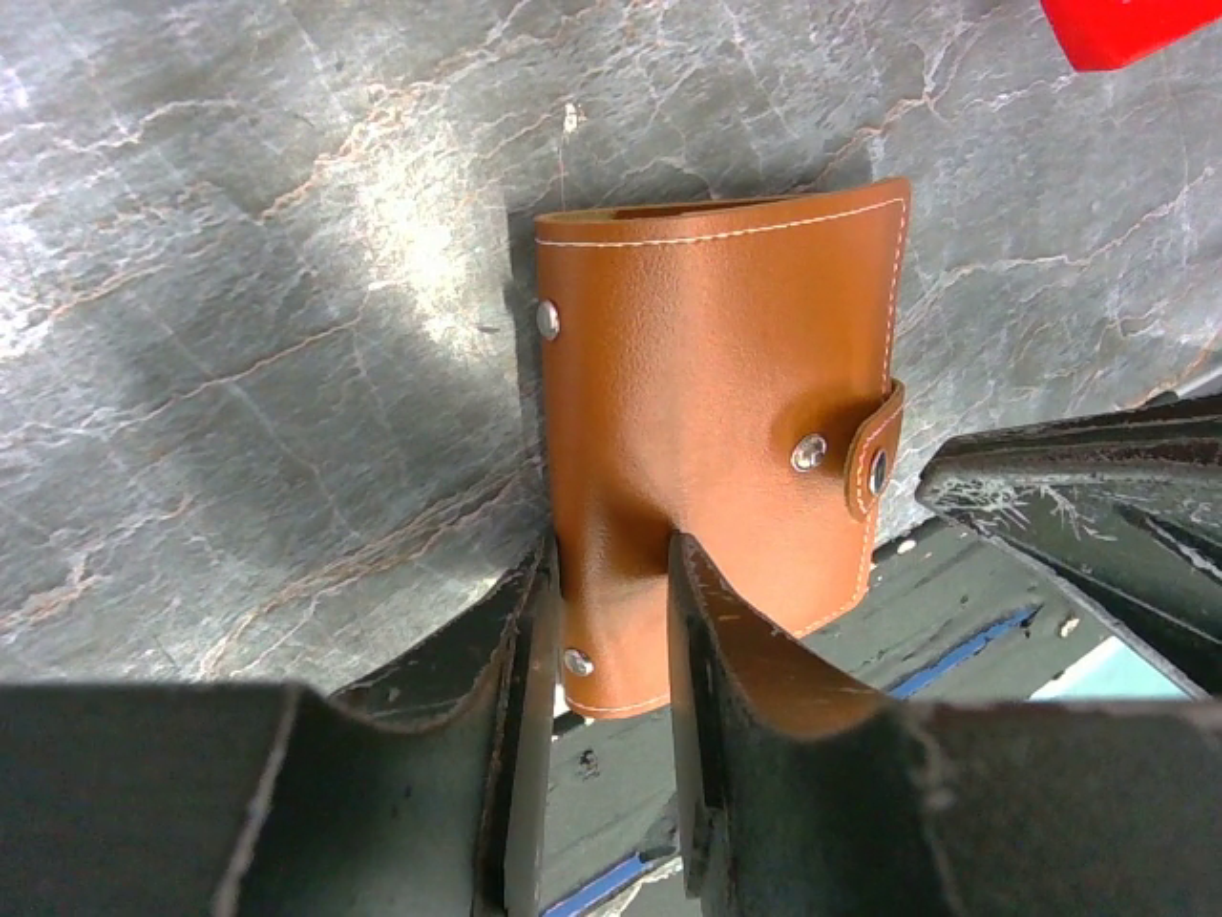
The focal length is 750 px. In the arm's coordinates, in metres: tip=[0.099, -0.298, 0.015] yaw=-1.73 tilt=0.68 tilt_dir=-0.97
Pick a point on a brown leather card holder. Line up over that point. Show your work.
Brown leather card holder: pixel (707, 402)
Spot straight below the gripper: (612, 559)
Gap right in the picture ≈ 0.015 m
Gap up in the picture ≈ 0.034 m
Picture right, in the arm's axes = (cos(yaw), sin(yaw)) = (cos(-1.73), sin(-1.73)) = (-0.159, -0.987)
Picture up, in the arm's axes = (-sin(yaw), cos(yaw)) = (0.987, -0.159)
Move = gap right × picture right + gap up × picture up = 0.015 × (-0.159, -0.987) + 0.034 × (0.987, -0.159) = (0.031, -0.020) m
New position = tip + move = (0.099, -0.298) + (0.031, -0.020) = (0.130, -0.318) m
Length of the move = √(0.031² + (-0.020)²) = 0.037 m
Lined up already (within 0.02 m)? 0.037 ≥ 0.02, so no
